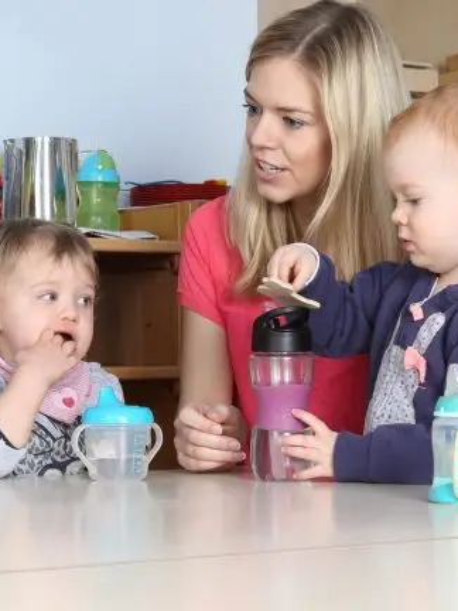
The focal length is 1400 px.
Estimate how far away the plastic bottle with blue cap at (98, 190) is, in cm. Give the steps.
Opposite edges: (98, 149), (98, 229)
Actual size ≈ 18.4 cm
Size in the image = 229 - 149 = 80 px
Distance = focal length * actual size / size in the image = 1400 * 18.4 / 80 = 322.0 cm
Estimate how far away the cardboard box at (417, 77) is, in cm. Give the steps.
Opposite edges: (402, 76), (439, 76)
Actual size ≈ 9.6 cm
Size in the image = 439 - 402 = 37 px
Distance = focal length * actual size / size in the image = 1400 * 9.6 / 37 = 363.2 cm
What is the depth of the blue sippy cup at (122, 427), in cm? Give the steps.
Opposite edges: (134, 405), (96, 480)
Actual size ≈ 9.4 cm
Size in the image = sqrt((134 - 96)^2 + (480 - 405)^2) = 84 px
Distance = focal length * actual size / size in the image = 1400 * 9.4 / 84 = 156.7 cm
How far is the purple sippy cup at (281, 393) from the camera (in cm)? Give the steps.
Opposite edges: (281, 306), (280, 480)
Actual size ≈ 18.8 cm
Size in the image = sqrt((281 - 280)^2 + (480 - 306)^2) = 174 px
Distance = focal length * actual size / size in the image = 1400 * 18.8 / 174 = 151.3 cm
